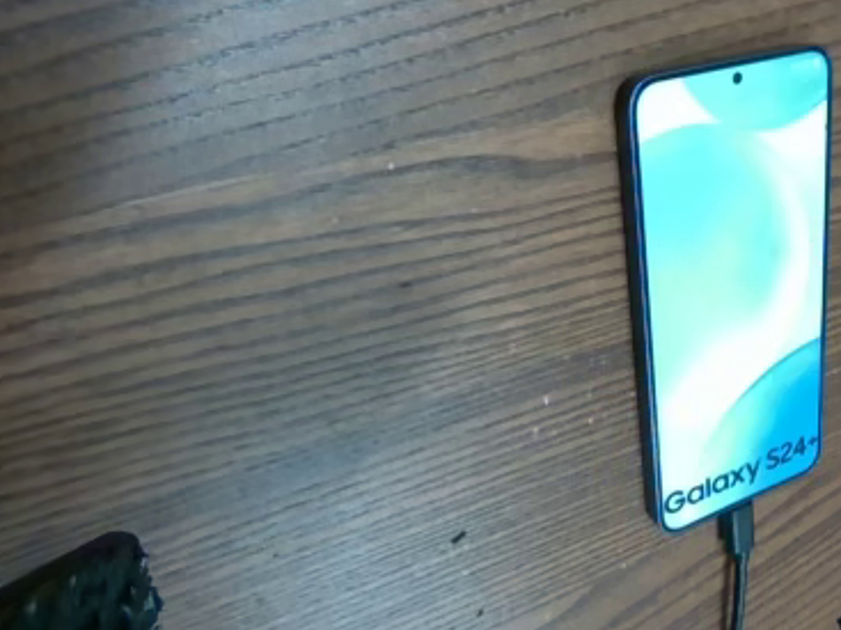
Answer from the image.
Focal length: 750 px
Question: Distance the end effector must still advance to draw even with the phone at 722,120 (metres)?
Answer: 0.150 metres

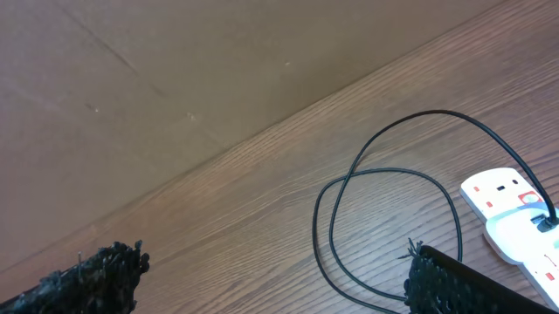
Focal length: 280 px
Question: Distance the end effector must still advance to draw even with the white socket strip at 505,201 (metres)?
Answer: 0.209 metres

